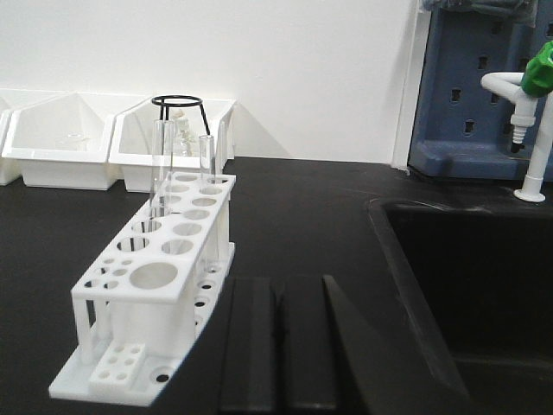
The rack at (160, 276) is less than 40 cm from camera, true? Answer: yes
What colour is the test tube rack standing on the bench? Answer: White
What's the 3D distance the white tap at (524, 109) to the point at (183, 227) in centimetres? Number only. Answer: 40.6
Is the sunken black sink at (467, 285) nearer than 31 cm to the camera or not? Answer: no
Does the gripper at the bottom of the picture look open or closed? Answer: Closed, or nearly so
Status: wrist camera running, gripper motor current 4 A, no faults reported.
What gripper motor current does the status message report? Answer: 4 A
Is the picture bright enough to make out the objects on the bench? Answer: Yes, the scene is lit well enough to see the objects clearly, though the dark bench and basin show little detail.
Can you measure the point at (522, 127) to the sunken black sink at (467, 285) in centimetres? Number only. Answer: 28.6
